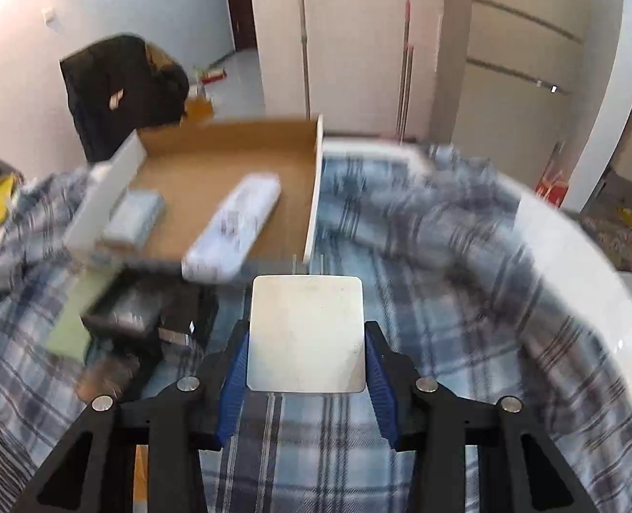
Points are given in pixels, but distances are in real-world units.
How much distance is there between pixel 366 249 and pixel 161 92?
1362 millimetres

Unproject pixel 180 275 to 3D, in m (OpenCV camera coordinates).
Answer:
(-0.107, 0.015, 0.218)

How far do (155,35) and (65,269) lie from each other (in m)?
2.79

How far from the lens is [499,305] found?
18.9 cm

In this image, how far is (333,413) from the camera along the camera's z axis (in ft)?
0.55

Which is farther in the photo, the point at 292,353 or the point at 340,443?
the point at 340,443

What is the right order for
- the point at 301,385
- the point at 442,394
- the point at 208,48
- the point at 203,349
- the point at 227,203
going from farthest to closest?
the point at 208,48 → the point at 227,203 → the point at 203,349 → the point at 301,385 → the point at 442,394

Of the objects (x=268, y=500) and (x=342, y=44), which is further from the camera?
(x=342, y=44)

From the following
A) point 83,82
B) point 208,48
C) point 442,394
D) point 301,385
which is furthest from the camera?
point 208,48

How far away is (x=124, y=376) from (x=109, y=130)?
149.3 cm

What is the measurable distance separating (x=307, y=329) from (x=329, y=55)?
1.54 meters

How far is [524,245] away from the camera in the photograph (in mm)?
208

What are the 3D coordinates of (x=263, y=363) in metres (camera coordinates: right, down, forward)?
(-0.020, 0.042, 0.109)

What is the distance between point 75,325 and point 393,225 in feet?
0.95

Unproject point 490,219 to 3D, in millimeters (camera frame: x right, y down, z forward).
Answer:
(156, -33, 231)

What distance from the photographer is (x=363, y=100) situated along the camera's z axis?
1.43 meters

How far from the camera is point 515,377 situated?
16.9cm

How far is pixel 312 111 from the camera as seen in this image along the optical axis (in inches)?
59.96

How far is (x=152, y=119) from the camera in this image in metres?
1.15

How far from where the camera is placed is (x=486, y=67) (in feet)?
2.58

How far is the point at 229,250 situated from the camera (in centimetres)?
18.5

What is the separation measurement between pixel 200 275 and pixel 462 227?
0.640 feet
